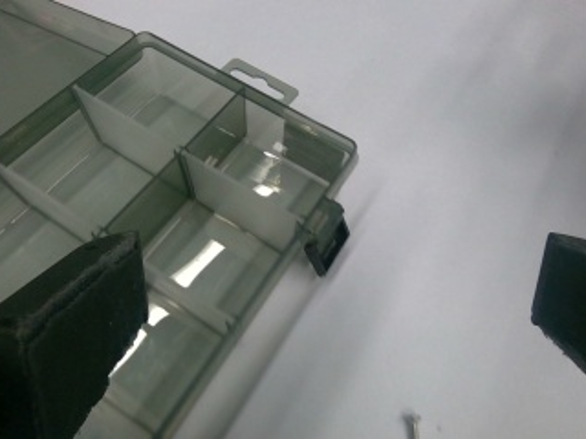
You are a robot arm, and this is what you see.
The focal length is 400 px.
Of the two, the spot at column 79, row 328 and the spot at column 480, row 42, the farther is the spot at column 480, row 42.
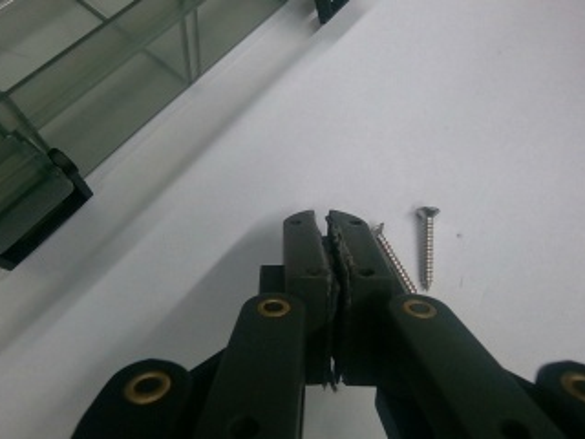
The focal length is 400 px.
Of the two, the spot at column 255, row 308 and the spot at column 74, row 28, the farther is the spot at column 74, row 28.
